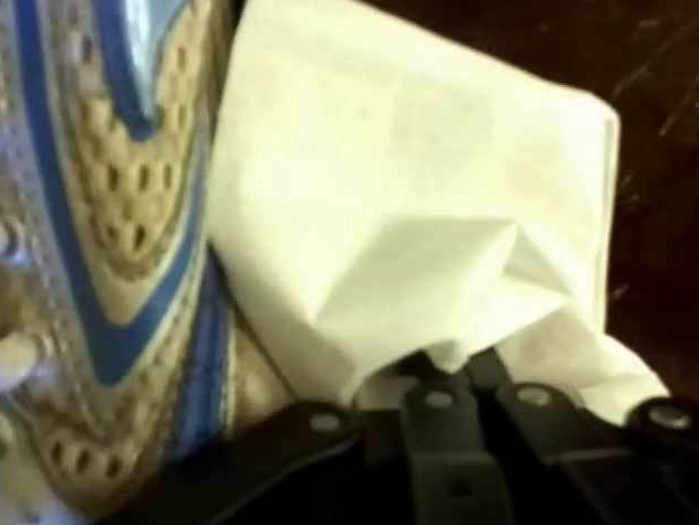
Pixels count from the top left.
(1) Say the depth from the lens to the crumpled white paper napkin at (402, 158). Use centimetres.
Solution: Approx. 14.6 cm
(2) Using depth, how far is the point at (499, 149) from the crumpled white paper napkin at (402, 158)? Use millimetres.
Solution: Approx. 18 mm
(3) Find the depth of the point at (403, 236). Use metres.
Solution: Approx. 0.144 m
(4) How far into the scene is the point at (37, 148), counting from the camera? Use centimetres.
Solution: Approx. 9.7 cm
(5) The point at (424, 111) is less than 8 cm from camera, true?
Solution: No
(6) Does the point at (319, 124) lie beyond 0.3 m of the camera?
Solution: No
